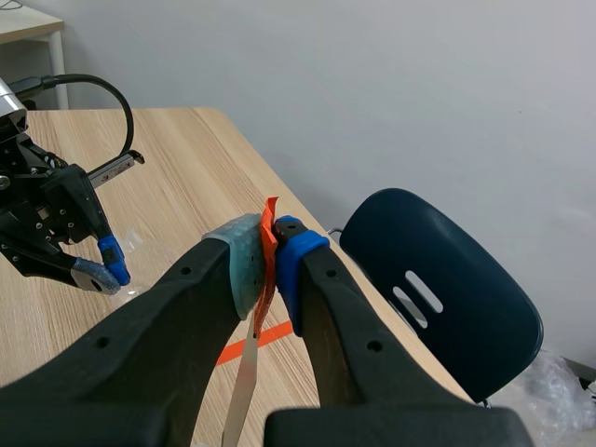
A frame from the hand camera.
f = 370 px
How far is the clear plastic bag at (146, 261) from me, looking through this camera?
about 554 millimeters
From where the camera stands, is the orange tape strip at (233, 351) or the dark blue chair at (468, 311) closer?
the orange tape strip
